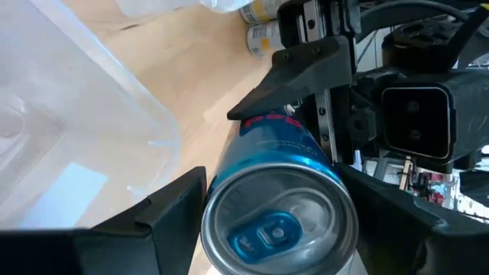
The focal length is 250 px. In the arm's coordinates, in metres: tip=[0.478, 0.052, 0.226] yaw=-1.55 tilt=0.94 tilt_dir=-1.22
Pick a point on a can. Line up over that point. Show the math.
Can: pixel (280, 222)
Where the gripper would land: (76, 141)
Error right in the picture ≈ -0.022 m (as if seen from straight overhead; perspective puts the point's pixel right of the landing spot)
Error up in the picture ≈ -0.008 m
Picture right, in the arm's axes = (cos(yaw), sin(yaw)) = (cos(-1.55), sin(-1.55)) = (0.021, -1.000)
Picture up, in the arm's axes = (-sin(yaw), cos(yaw)) = (1.000, 0.021)
Move = error right × picture right + error up × picture up = -0.022 × (0.021, -1.000) + (-0.008) × (1.000, 0.021) = (-0.008, 0.022) m
Target = tip + move = (0.478, 0.052) + (-0.008, 0.022) = (0.470, 0.074) m
Length of the move = √((-0.008)² + 0.022²) = 0.023 m
Lined up already (within 0.02 m)? 0.023 ≥ 0.02, so no
